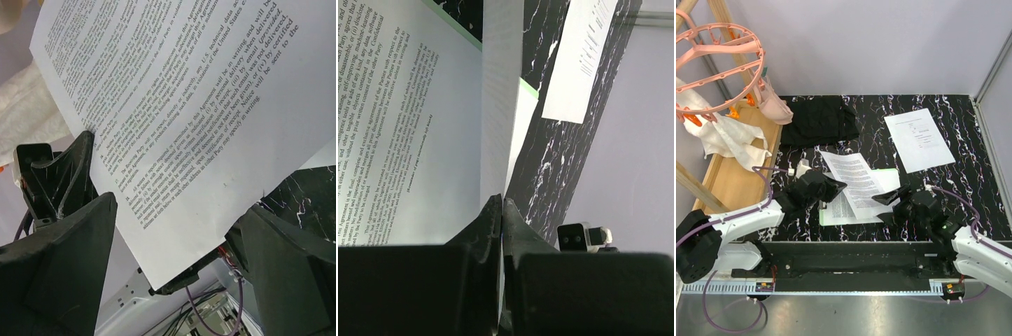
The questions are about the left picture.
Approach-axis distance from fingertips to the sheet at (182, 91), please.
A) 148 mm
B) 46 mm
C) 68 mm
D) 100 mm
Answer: C
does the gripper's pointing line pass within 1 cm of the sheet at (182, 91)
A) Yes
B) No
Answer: B
